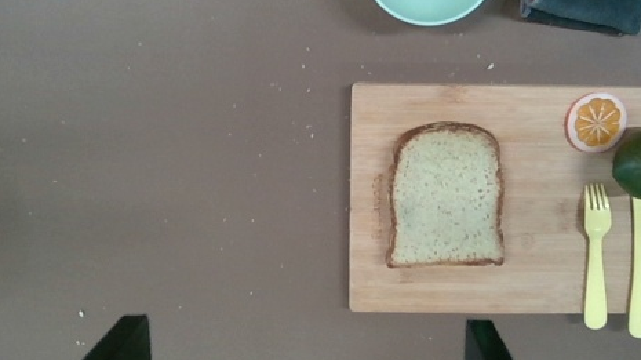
Q1. To centre the cutting board near (539, 280) in the photo, should the cutting board near (539, 280) be slid right or left, as seen from the camera?
A: left B: right
A1. A

Q2. If I poke the cutting board near (539, 280) on its right side, will it slide toward the centre of the photo?
A: no B: yes
A2. B

